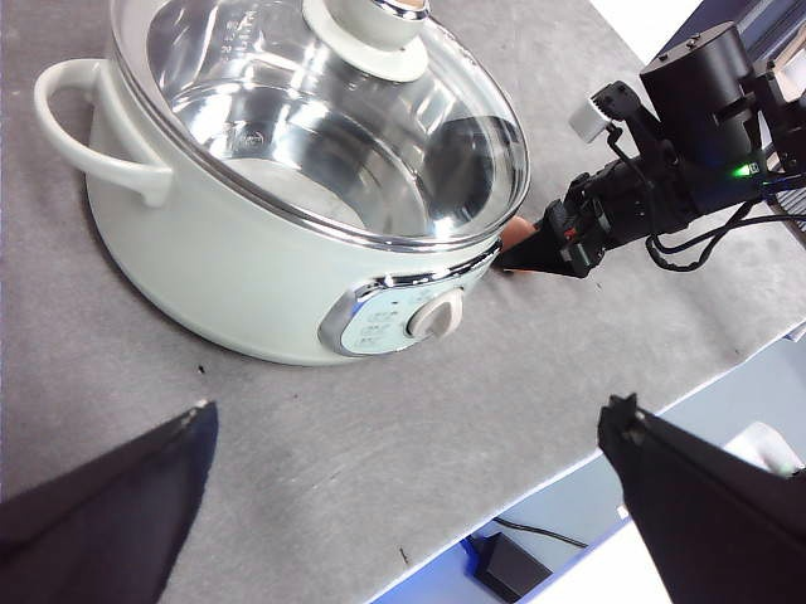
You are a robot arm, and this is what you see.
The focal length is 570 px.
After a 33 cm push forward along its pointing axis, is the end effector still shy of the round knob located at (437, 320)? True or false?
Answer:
False.
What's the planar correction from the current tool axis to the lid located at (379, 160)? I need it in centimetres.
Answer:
Left: 2.4 cm, up: 2.2 cm.
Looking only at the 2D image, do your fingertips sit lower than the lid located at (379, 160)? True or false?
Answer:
True.
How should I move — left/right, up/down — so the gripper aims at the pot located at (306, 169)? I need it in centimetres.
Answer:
Left: 8.0 cm, up: 1.5 cm.
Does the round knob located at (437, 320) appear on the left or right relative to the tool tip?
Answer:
Right.
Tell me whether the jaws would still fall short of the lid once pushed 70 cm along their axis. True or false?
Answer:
False.
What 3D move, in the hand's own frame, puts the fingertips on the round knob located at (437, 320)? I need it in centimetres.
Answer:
Right: 1.4 cm, down: 5.2 cm, forward: 18.6 cm.
